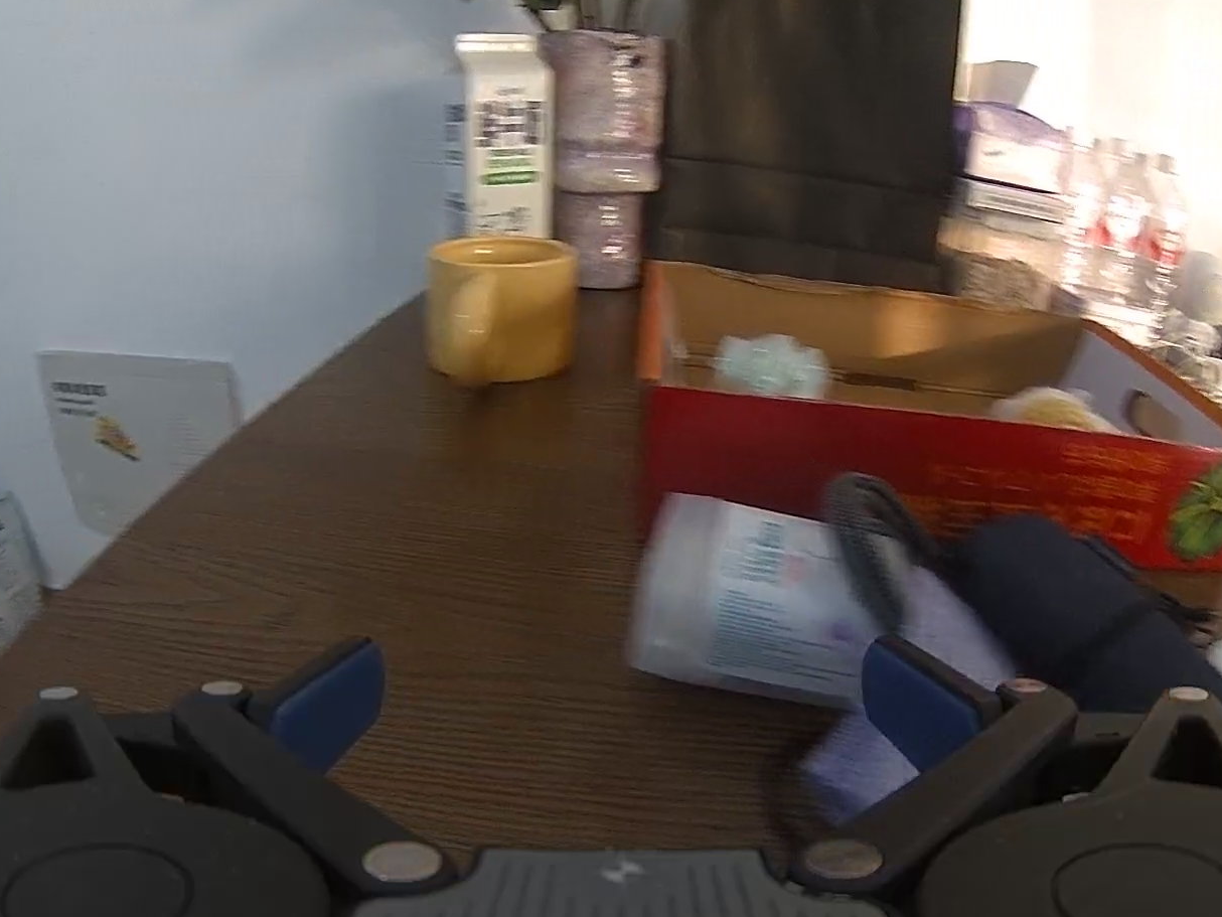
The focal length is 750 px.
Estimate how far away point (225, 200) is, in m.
0.795
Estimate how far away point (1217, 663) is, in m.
0.222
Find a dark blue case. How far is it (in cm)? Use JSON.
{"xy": [1073, 602], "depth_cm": 22.2}
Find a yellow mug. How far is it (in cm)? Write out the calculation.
Location: (503, 310)
Endpoints: (428, 311), (575, 311)
Apparent size = 575 - 428 = 147 px
True size ~ 9.2 cm
Depth = focal length * true size / apparent size = 750 * 9.2 / 147 = 46.9 cm
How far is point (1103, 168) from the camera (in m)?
0.626
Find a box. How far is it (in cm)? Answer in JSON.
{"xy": [931, 441], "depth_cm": 28.5}
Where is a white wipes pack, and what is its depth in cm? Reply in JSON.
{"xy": [740, 602], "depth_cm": 21.6}
